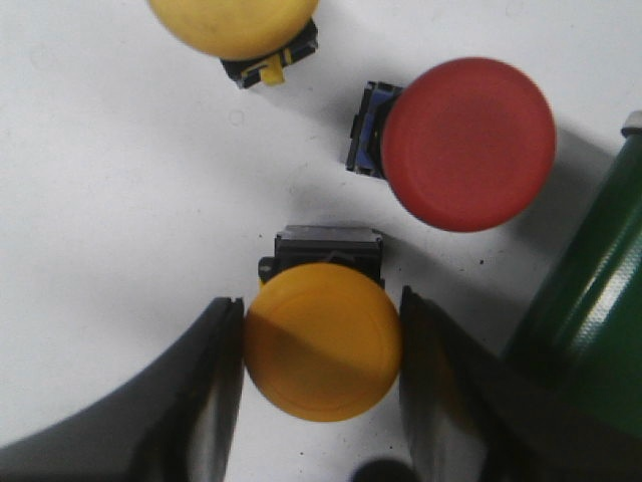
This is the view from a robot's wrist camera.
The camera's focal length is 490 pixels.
Q: If a zoomed-in crop is centered on the red button at (468, 140) and I want it on the yellow button at (322, 348) instead, which way do I slide the crop, left or right?
1: left
2: right
A: 1
Q: For an arm entering from the right edge of the camera's view, which of the red button at (468, 140) or the yellow button at (322, 348) is first in line?
1: the red button
2: the yellow button
A: 1
